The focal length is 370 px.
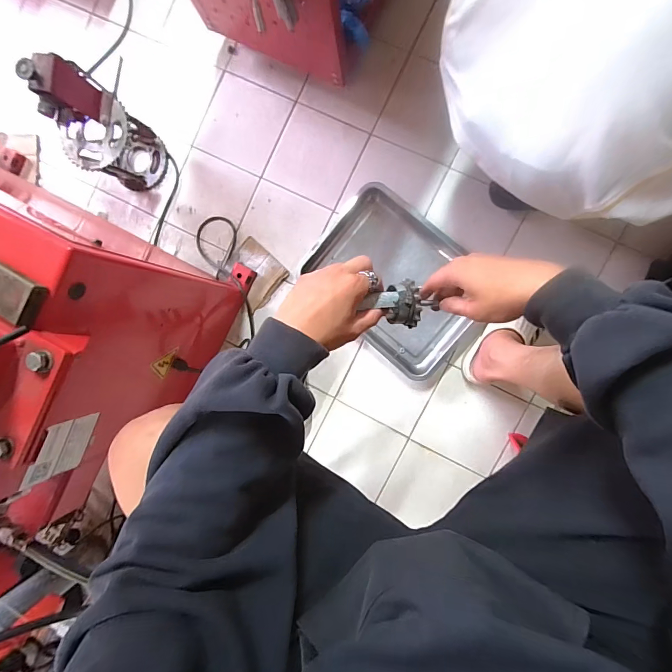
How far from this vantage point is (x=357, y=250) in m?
0.897

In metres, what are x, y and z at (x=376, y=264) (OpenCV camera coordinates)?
(0.096, -0.172, 0.887)

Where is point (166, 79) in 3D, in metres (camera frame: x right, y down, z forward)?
(-0.442, -0.670, 0.965)

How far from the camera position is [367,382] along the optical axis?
90.6cm

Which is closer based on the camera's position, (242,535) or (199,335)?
(242,535)

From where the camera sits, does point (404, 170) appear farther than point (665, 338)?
Yes

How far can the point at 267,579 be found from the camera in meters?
0.333

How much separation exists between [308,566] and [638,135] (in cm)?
57.3

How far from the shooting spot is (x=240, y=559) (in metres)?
0.324

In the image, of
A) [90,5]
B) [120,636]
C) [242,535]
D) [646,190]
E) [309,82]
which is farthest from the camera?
[90,5]

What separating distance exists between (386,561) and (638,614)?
0.225m

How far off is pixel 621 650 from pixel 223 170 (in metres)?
1.083

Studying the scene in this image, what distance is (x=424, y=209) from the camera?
0.886 m

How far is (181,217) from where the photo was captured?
38.40 inches

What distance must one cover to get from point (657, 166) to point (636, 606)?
1.433 feet

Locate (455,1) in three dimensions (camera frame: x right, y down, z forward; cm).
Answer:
(15.2, -42.6, 47.6)

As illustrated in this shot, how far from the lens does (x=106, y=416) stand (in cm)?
62.5

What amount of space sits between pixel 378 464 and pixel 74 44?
4.600 ft

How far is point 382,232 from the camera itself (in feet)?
2.961

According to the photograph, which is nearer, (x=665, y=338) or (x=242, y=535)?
(x=665, y=338)

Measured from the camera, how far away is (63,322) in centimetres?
44.4

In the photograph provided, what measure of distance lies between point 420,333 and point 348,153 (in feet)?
1.576

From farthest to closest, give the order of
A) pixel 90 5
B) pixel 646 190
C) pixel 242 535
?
pixel 90 5 → pixel 646 190 → pixel 242 535
